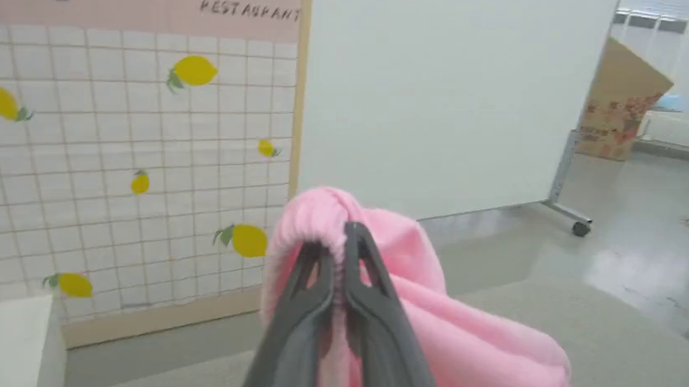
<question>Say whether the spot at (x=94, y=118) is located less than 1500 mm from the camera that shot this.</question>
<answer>Yes.</answer>
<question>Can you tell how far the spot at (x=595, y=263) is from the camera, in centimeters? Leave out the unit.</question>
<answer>141.2</answer>
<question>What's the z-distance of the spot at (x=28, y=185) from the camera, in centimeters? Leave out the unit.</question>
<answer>61.4</answer>
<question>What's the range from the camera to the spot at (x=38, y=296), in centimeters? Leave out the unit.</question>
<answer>69.2</answer>
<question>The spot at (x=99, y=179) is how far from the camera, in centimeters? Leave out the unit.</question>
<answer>66.5</answer>
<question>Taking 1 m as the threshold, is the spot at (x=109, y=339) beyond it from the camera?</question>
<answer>No.</answer>
